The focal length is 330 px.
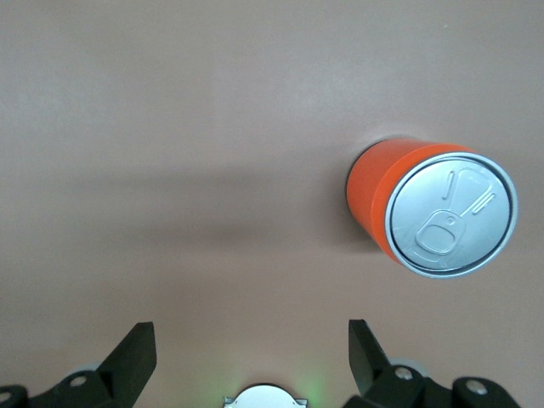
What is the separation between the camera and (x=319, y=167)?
598mm

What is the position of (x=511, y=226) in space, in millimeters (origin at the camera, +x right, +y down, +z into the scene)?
(304, 27, 417)

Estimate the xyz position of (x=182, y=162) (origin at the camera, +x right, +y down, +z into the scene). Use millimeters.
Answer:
(-168, -78, 602)

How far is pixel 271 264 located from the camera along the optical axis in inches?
25.46

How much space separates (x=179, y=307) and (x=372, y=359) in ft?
2.047

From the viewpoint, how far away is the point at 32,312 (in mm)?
686

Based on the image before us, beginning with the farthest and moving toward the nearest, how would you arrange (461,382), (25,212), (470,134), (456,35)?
(25,212)
(470,134)
(456,35)
(461,382)

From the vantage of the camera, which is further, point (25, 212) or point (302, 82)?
point (25, 212)

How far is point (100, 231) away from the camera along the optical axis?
638 millimetres

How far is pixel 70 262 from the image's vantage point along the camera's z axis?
0.656m

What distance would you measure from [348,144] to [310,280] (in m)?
0.273

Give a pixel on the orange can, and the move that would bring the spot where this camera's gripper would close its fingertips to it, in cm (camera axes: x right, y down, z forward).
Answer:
(434, 212), offset (21.4, -5.1, 25.1)

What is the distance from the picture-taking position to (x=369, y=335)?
0.130m

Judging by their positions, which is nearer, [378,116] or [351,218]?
[378,116]

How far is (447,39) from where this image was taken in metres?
0.540

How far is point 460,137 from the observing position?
57.8 cm

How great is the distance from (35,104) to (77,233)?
0.245 metres

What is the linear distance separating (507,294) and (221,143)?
0.633 meters
